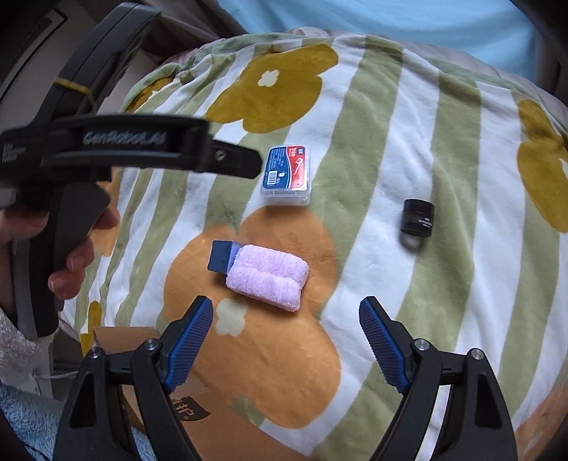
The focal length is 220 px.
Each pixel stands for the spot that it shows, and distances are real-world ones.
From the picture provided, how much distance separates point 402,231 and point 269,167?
15.3 centimetres

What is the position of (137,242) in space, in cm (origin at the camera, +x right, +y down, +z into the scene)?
(-27.7, -0.1, 35.1)

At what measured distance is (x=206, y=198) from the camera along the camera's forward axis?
296 mm

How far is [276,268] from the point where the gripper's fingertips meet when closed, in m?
0.075

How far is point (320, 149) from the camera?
249 mm

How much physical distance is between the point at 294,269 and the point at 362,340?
0.296ft

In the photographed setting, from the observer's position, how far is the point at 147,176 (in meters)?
0.367

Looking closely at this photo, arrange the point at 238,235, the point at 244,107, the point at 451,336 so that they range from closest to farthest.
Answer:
the point at 451,336, the point at 238,235, the point at 244,107

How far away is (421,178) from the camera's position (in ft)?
0.645

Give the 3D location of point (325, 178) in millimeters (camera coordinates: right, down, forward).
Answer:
(47, -73, 235)

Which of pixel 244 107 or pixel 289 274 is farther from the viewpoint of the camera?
pixel 244 107

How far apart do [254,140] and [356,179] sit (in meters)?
0.160

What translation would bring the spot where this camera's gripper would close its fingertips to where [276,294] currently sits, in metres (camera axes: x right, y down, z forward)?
(-0.007, 0.009, 0.064)

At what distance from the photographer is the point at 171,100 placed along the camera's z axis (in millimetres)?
394

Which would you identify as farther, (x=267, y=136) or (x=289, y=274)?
(x=267, y=136)

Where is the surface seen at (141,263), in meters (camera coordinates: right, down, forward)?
(-0.250, 0.035, 0.329)

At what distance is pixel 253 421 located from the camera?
0.177 m

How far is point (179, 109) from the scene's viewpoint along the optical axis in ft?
1.342

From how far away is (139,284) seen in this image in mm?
315

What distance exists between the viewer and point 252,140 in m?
0.292

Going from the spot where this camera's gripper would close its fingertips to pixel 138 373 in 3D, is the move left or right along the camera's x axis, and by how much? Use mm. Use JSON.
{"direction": "left", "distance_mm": 52}

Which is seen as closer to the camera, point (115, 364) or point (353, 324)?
point (115, 364)

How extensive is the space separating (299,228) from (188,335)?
0.166 meters

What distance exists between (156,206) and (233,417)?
35.2 centimetres

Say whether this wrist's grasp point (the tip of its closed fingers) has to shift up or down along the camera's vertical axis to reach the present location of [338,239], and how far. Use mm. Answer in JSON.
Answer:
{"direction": "up", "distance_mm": 41}

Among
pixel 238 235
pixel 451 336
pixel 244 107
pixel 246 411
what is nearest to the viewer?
pixel 451 336

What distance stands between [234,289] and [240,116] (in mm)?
285
